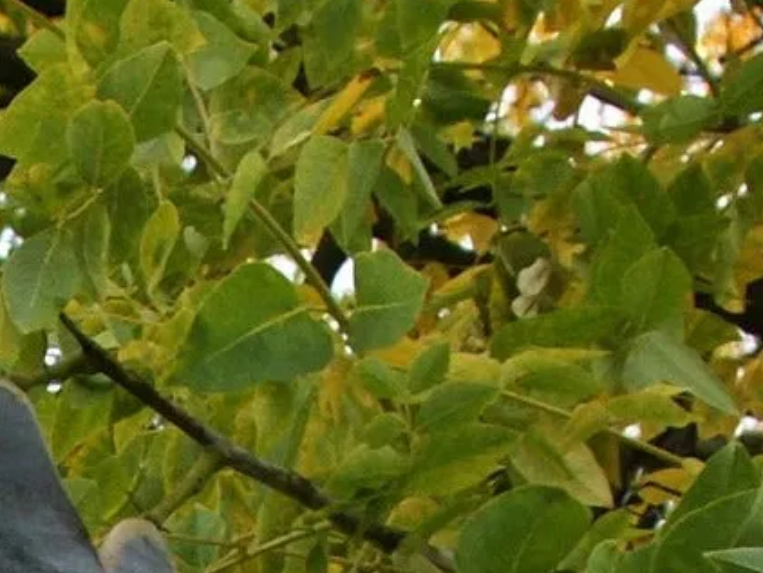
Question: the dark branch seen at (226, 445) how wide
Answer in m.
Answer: 0.009 meters.

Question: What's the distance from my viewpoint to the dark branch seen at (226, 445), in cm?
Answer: 161.1 centimeters.

